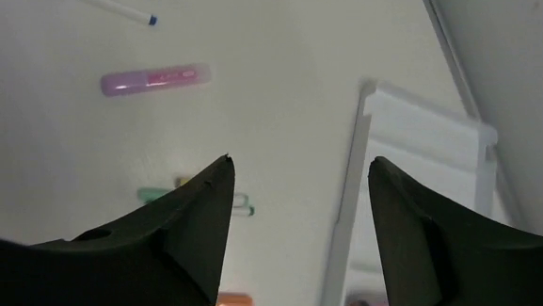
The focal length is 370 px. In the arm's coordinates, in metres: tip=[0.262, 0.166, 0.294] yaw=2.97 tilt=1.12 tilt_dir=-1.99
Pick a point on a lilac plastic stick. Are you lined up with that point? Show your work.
Lilac plastic stick: pixel (116, 84)
Going straight down, the gripper lands at: (183, 181)
Error right in the image ~ -0.078 m
Error up in the image ~ 0.102 m
Image right, in the arm's axes = (cos(yaw), sin(yaw)) = (cos(2.97), sin(2.97)) = (-0.985, 0.171)
Image up, in the arm's axes = (-sin(yaw), cos(yaw)) = (-0.171, -0.985)
Move = error right * image right + error up * image up = -0.078 * (-0.985, 0.171) + 0.102 * (-0.171, -0.985) = (0.059, -0.114) m
New position = tip + move = (0.262, 0.166) + (0.059, -0.114) = (0.321, 0.052) m
Length of the move = sqrt(0.059**2 + (-0.114)**2) = 0.128 m
Lined up (within 0.02 m)? 0.128 >= 0.02, so no
